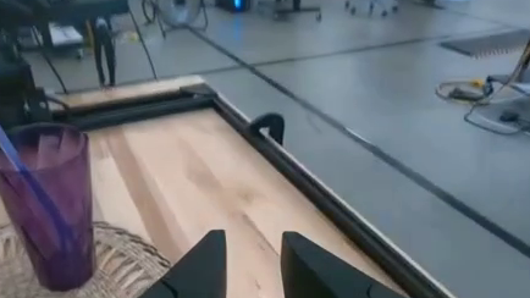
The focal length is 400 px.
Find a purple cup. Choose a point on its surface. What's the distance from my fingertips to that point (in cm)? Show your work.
Where the fingertips would meet: pixel (255, 247), depth ≈ 10.9 cm
Purple cup: pixel (51, 145), depth ≈ 38.4 cm
Ahead = object depth - fingertip depth = 38.4 - 10.9 = 27.5 cm
Right of the fingertips ≈ -17.2 cm
Down from the fingertips ≈ -5.2 cm
Total distance = √(ahead² + right² + down²) = √(27.5² + (-17.2)² + (-5.2)²) = 32.9 cm
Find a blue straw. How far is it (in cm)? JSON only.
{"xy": [18, 166], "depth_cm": 31.3}
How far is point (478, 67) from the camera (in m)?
3.489
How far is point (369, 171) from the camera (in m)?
2.165
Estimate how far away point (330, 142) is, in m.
2.428
